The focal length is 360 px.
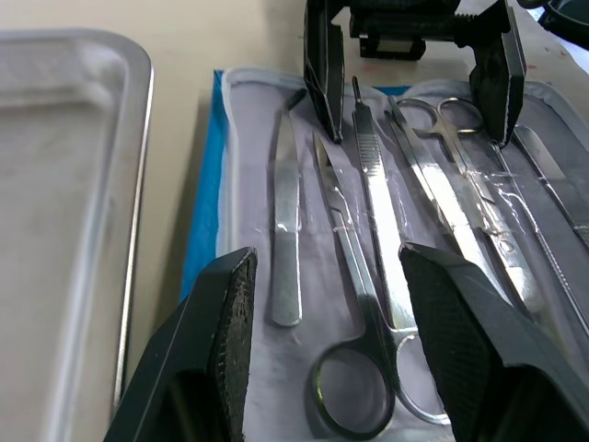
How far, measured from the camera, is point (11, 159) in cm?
15.9

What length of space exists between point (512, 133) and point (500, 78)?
0.03m

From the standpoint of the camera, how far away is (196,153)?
16.6cm

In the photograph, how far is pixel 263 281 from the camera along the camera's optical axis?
124 mm

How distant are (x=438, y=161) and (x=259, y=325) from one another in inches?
4.29

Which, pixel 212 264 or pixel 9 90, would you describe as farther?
pixel 9 90

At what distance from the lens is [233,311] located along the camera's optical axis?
7.2 cm

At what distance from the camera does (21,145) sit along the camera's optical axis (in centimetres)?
16.3

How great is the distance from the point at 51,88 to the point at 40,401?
0.487 ft

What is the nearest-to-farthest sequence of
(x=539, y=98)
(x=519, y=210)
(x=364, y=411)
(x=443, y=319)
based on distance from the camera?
1. (x=443, y=319)
2. (x=364, y=411)
3. (x=519, y=210)
4. (x=539, y=98)

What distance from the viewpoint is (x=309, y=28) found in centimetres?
16.9

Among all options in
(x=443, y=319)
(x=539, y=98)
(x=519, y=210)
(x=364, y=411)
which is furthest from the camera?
(x=539, y=98)

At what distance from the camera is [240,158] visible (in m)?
0.15

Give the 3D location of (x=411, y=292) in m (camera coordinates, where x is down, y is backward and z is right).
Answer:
(0.018, -0.093, 0.030)

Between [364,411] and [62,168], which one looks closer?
[364,411]

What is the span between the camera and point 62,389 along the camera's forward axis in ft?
0.36

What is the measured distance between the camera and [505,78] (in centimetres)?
16.5

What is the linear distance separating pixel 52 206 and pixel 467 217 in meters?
0.17

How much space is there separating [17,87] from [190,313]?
0.18m

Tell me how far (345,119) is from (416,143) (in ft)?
0.12

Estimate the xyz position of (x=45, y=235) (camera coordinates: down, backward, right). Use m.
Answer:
(0.006, -0.138, -0.096)

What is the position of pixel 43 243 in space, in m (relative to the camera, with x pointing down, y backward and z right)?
(0.009, -0.136, -0.095)

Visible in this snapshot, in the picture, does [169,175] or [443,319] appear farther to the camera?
[169,175]
